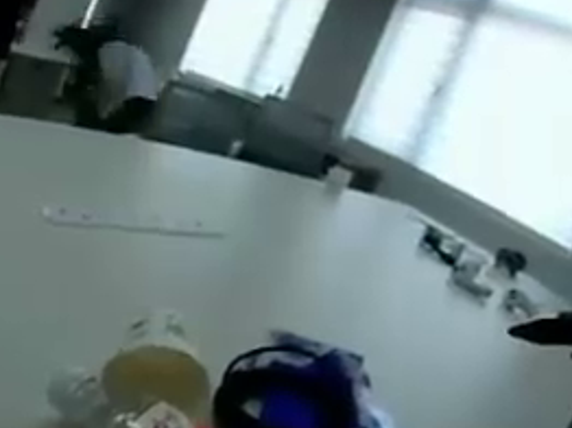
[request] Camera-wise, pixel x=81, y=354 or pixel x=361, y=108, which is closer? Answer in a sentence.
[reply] Pixel x=81, y=354 is in front.
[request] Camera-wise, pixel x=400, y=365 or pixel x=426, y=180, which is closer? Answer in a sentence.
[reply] Pixel x=400, y=365 is in front.
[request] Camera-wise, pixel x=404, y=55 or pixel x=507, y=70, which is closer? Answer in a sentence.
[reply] Pixel x=507, y=70 is in front.
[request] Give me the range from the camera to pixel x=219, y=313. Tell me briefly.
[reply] Approximately 0.49 m.
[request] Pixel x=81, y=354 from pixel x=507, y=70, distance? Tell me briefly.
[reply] Close to 2.70 m.
